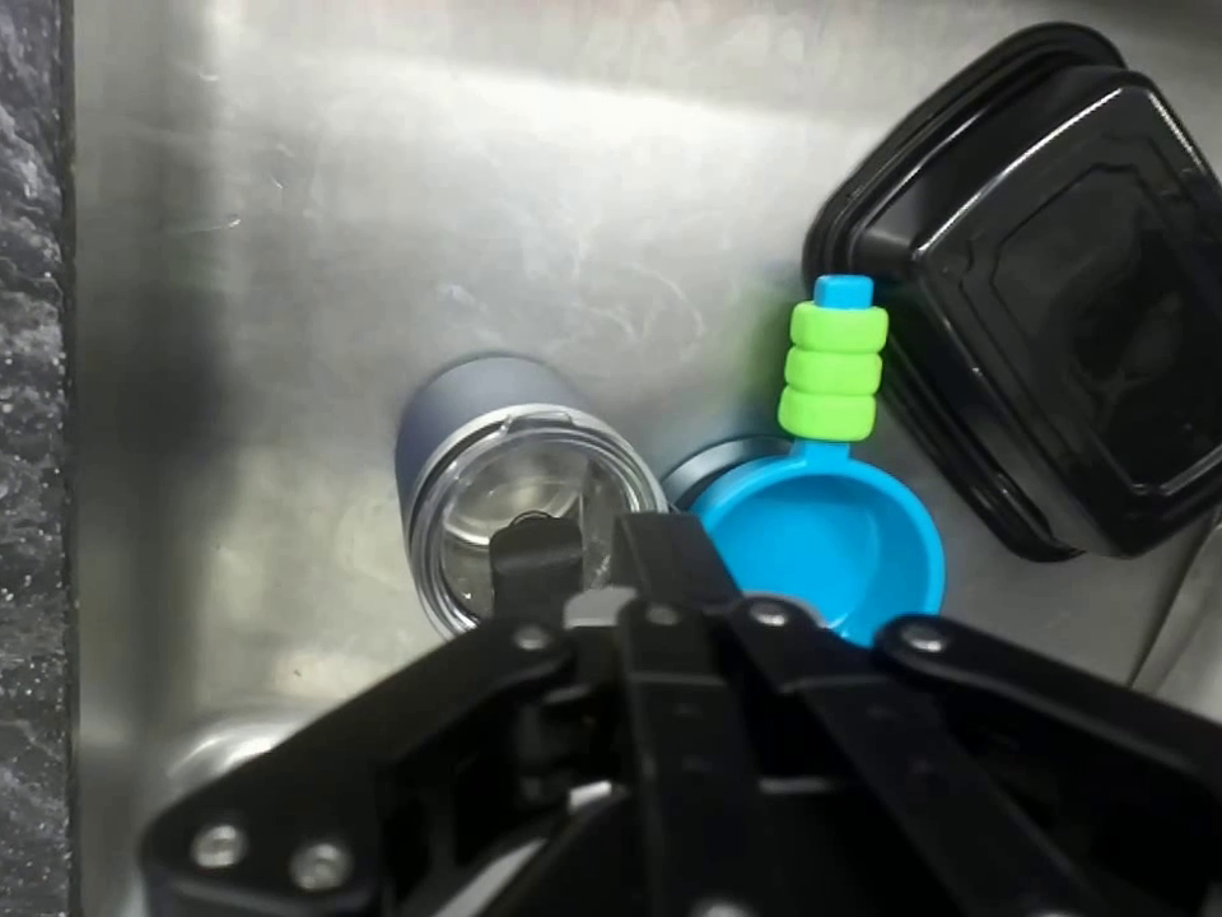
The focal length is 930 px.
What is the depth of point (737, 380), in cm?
41.0
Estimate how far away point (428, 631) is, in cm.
43.4
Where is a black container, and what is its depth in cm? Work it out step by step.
Position in the image: (1099, 306)
Opposite edges: (926, 98), (1199, 520)
Apparent size = √((1199 - 926)² + (520 - 98)²) = 503 px
Physical size ≈ 21.7 cm
Distance from the camera = focal length × physical size / apparent size = 930 × 21.7 / 503 = 40.1 cm
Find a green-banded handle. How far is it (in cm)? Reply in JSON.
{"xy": [833, 372], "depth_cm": 36.9}
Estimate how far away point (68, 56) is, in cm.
22.8
